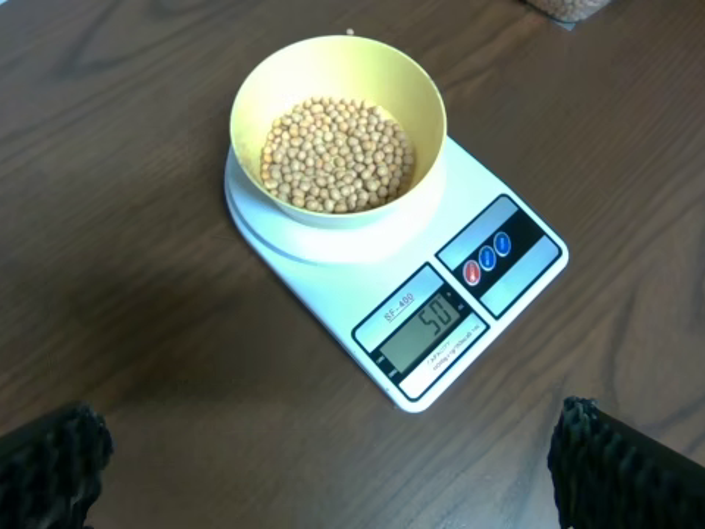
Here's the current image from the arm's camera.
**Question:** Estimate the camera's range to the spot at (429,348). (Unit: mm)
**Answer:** The spot at (429,348) sits about 284 millimeters away.

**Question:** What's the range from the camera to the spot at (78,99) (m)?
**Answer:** I'd say 0.363 meters.

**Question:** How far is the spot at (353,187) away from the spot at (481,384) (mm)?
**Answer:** 142 millimeters

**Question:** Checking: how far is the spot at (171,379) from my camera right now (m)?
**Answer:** Close to 0.287 meters.

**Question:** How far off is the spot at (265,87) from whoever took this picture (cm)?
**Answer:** I'd estimate 28.2 centimeters.

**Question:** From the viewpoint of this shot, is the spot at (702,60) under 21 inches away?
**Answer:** Yes

